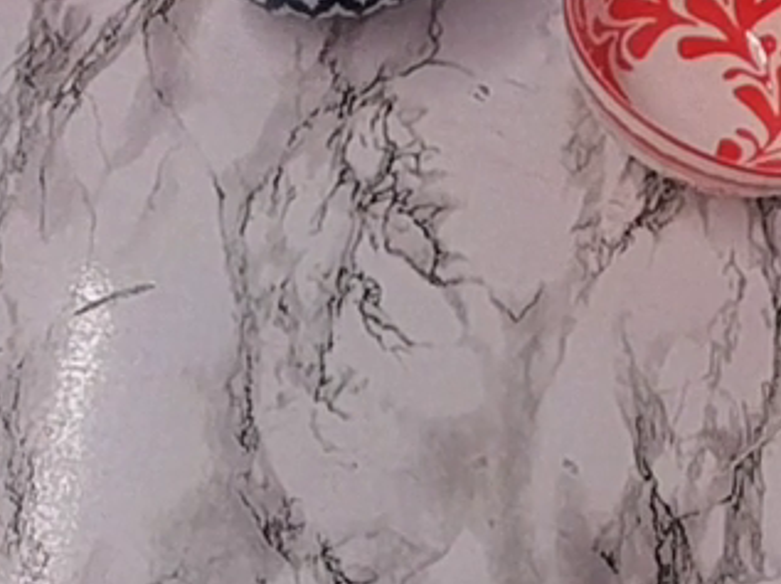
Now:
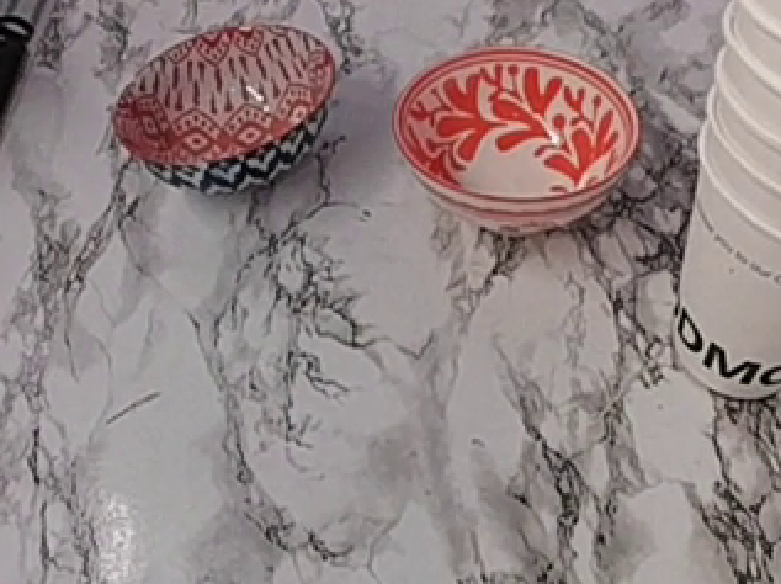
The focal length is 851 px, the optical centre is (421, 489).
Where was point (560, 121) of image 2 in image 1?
[769, 45]
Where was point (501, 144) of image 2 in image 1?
[684, 48]
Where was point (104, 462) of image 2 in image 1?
[62, 371]
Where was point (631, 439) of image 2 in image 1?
[760, 509]
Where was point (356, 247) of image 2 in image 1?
[460, 134]
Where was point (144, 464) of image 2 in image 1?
[114, 387]
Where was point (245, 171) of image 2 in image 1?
out of view
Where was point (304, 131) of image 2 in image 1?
out of view
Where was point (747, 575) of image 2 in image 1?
out of view
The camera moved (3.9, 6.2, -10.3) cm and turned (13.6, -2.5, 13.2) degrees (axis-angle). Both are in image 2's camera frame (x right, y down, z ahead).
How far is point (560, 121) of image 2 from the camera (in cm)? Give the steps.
Match in image 1: (769, 45)
Lens distortion: too large to triangulate
Estimated depth ≈ 40.6 cm
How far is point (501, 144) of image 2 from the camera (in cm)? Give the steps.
Match in image 1: (684, 48)
Lens distortion: too large to triangulate
Estimated depth ≈ 41.5 cm
